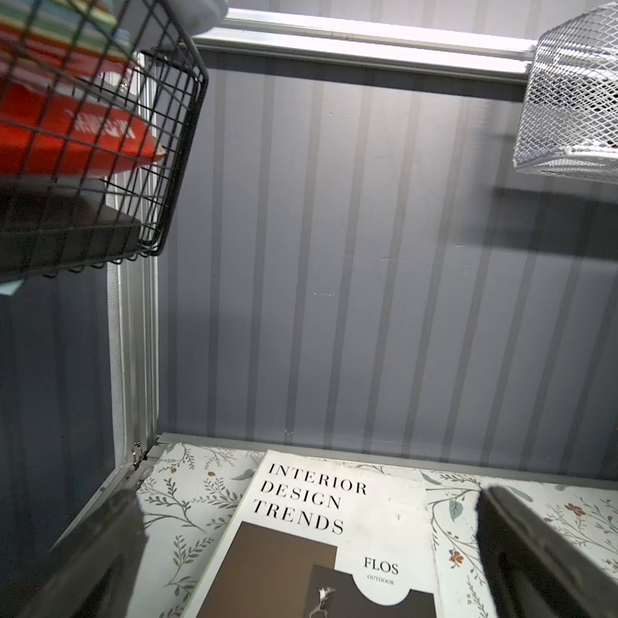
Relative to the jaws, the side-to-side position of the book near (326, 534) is 17 millimetres to the right.
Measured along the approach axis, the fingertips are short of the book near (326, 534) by 116 millimetres.
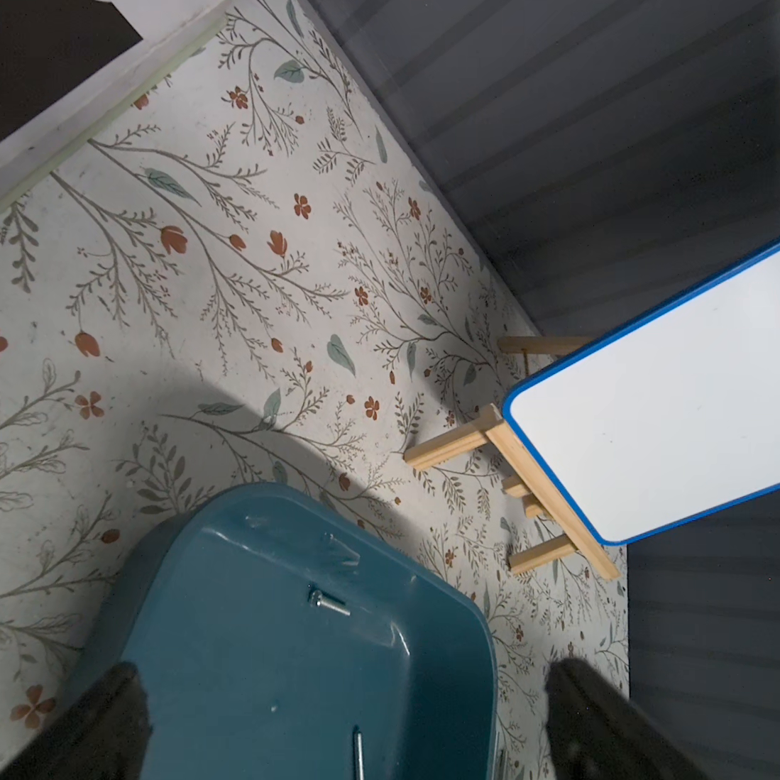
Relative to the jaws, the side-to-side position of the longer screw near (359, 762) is 11 millimetres to the right.
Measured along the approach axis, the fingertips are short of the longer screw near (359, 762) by 106 millimetres.
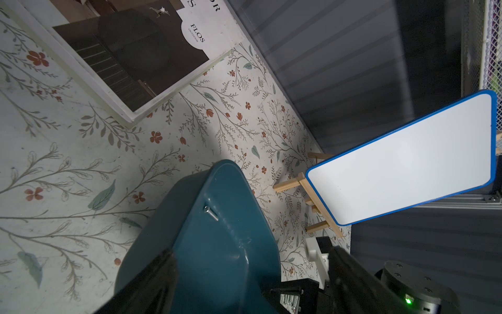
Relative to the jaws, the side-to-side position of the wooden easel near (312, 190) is 131 millimetres to the right.
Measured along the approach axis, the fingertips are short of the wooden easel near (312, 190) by 241 millimetres.
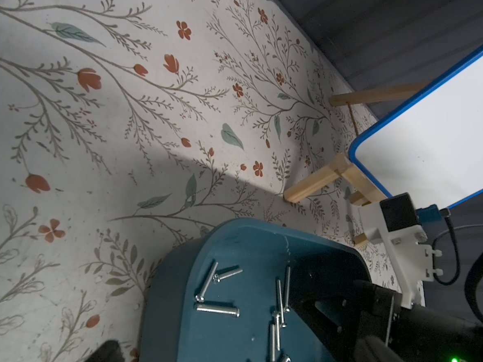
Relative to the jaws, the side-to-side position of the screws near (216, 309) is 16 millimetres to the left.
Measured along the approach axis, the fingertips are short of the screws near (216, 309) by 94 millimetres.
